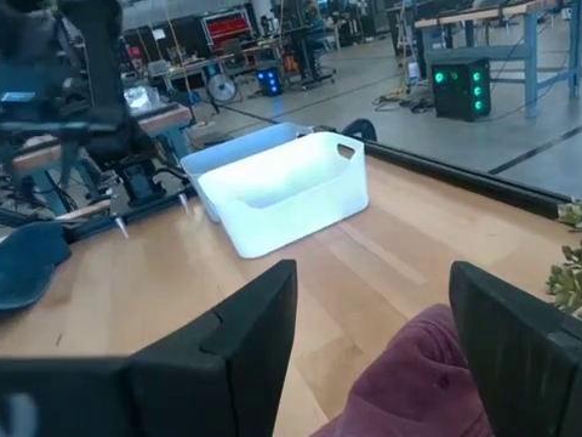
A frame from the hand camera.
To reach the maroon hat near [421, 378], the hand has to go right.
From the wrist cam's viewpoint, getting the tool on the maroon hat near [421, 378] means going down.
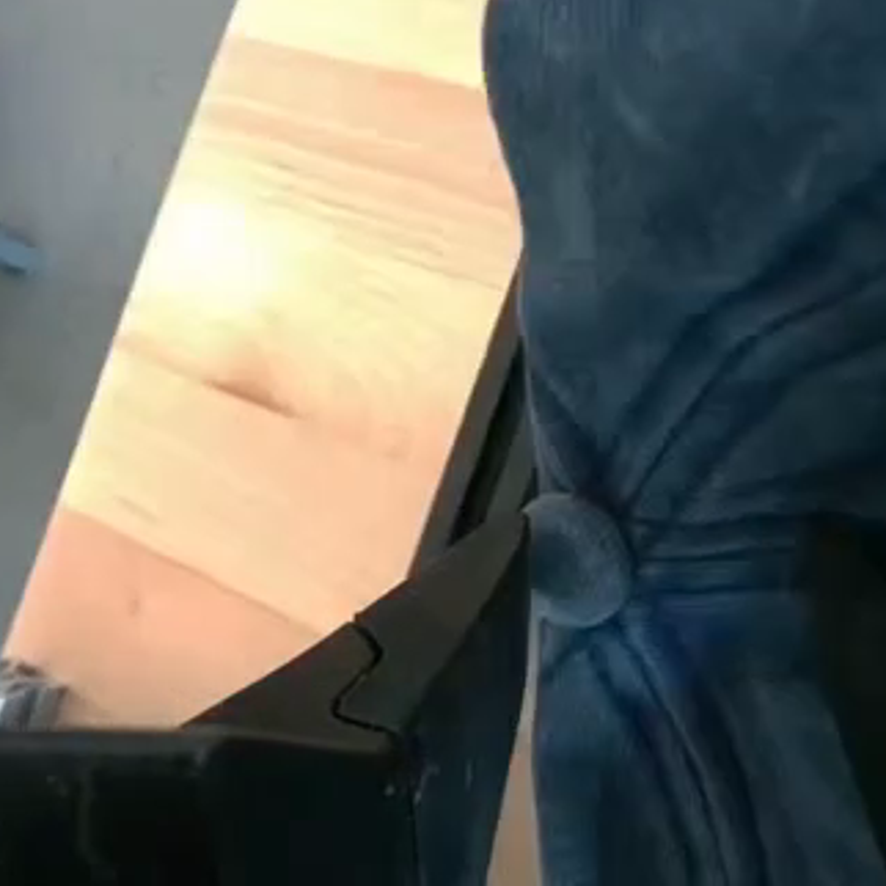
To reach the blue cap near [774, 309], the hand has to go right.
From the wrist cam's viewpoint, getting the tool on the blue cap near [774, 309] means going up.
